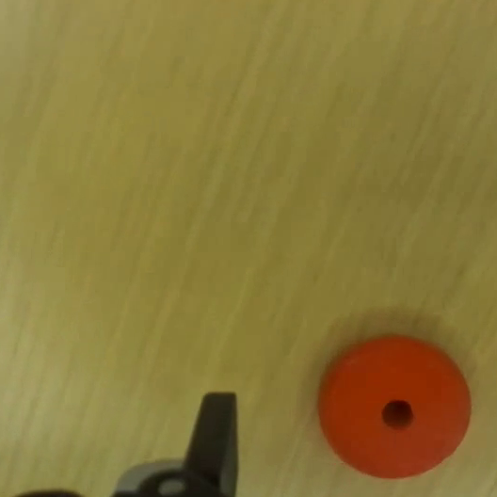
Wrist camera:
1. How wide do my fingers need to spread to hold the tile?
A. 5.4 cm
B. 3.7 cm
B
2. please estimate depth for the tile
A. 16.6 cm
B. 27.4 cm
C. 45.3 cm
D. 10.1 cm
A
